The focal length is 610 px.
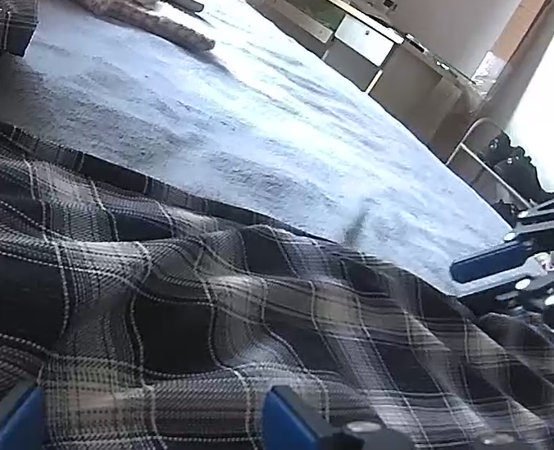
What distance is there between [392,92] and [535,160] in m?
0.565

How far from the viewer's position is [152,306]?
19.4 centimetres

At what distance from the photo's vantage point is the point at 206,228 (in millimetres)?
269

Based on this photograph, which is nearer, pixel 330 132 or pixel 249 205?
pixel 249 205

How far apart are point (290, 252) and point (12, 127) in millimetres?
141

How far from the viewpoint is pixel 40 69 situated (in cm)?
33.4

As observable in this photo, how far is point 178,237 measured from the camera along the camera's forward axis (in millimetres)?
249

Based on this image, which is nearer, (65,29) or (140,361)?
(140,361)

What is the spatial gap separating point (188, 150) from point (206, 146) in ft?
0.085

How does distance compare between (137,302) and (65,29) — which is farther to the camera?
(65,29)

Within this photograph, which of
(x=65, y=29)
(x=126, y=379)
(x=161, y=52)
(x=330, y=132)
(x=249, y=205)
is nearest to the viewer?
(x=126, y=379)

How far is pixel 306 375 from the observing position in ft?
0.720

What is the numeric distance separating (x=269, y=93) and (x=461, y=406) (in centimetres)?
47.0

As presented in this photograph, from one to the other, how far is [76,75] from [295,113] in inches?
13.51

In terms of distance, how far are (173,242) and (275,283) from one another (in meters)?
0.049

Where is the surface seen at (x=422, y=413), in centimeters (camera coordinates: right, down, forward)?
(6.4, 7.8, 24.7)

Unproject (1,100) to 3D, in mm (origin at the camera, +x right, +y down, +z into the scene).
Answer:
(-132, -62, 272)

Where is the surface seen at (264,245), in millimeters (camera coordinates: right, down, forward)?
(-6, 9, 285)

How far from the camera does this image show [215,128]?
432mm

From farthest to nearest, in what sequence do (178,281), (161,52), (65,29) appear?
(161,52) > (65,29) > (178,281)

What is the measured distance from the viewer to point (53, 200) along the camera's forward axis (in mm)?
222

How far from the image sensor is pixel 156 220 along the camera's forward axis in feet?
0.827

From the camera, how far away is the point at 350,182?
51.8cm
